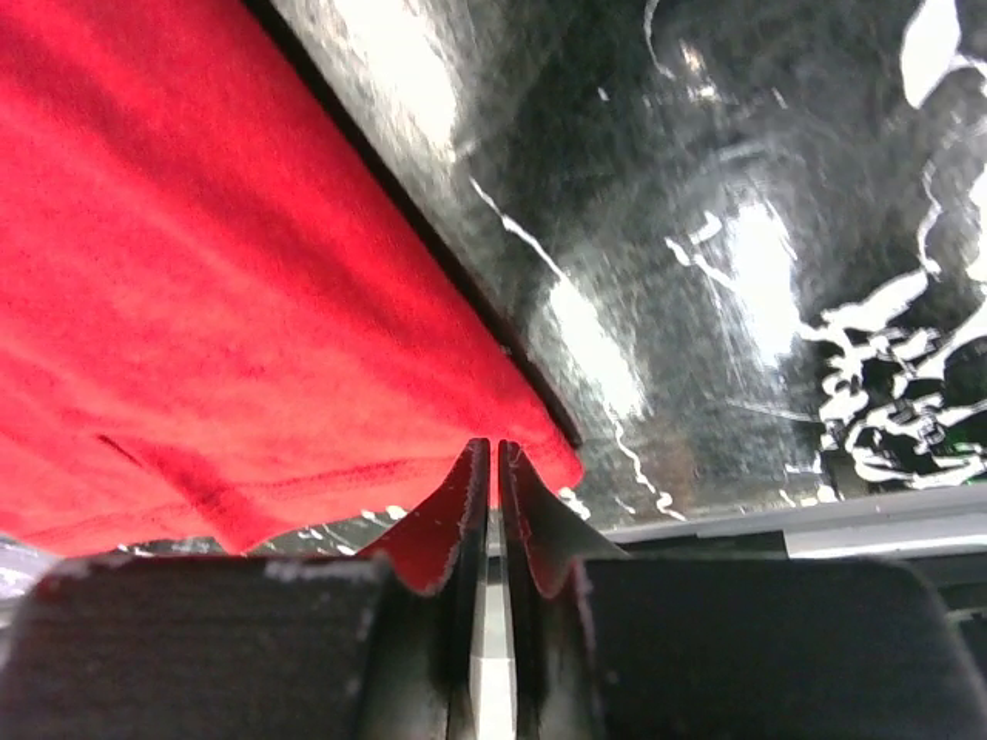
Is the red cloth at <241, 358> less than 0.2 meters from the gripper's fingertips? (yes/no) yes
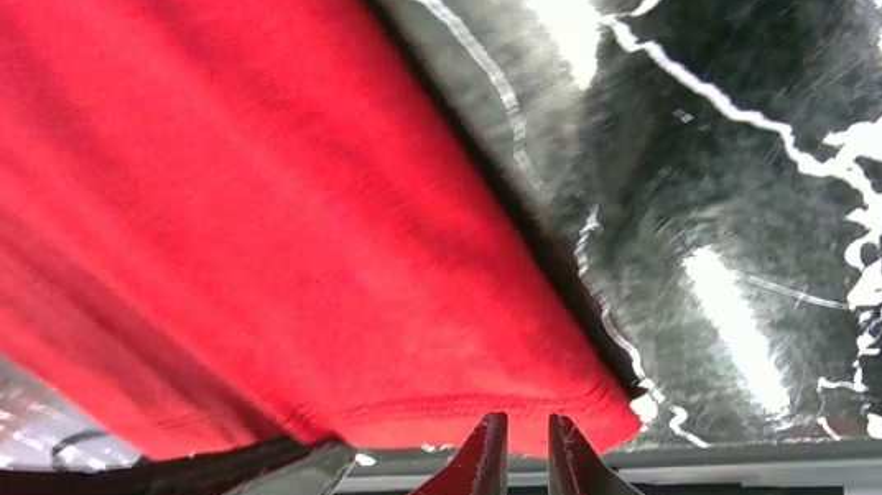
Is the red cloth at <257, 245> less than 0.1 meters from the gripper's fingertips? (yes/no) yes
